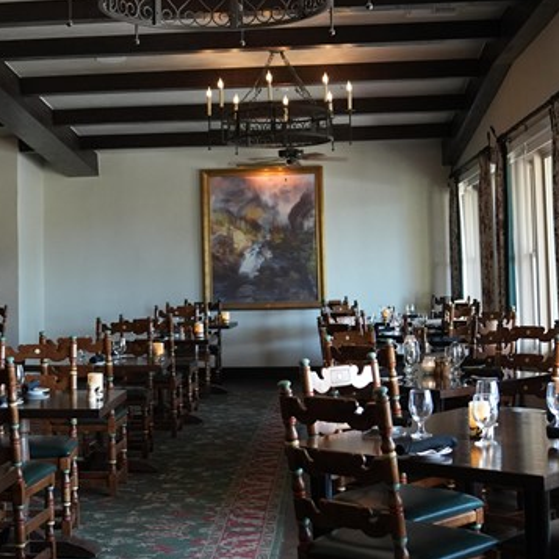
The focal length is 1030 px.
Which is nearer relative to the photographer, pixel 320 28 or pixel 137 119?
pixel 320 28

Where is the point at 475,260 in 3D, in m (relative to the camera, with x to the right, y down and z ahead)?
(2.49, -0.24, 13.26)

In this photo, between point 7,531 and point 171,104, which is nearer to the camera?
point 7,531

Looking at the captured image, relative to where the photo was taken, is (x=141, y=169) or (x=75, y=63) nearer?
(x=75, y=63)

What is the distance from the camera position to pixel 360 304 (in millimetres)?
13943

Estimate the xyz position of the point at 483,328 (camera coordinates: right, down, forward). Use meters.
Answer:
(1.67, 0.39, 8.60)

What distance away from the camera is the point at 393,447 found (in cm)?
324

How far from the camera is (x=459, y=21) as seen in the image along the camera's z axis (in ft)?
30.1

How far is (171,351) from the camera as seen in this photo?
9.18 metres

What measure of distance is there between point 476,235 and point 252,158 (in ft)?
10.3

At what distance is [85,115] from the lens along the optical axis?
12.2 m

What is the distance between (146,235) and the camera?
1408 centimetres

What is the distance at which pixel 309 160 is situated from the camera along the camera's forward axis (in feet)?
45.1

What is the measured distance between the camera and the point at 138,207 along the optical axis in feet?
46.3

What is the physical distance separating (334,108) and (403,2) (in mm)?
4155

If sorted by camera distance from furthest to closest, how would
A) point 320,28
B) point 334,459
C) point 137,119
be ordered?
point 137,119 → point 320,28 → point 334,459

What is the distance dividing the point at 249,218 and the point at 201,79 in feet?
12.2

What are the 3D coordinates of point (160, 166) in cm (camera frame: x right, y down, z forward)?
(-163, -154, 1406)

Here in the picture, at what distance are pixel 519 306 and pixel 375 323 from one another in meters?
1.60

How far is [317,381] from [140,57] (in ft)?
20.1

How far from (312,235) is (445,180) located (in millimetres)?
1923

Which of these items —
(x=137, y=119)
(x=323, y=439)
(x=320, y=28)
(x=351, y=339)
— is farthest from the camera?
(x=137, y=119)

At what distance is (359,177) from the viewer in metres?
13.9
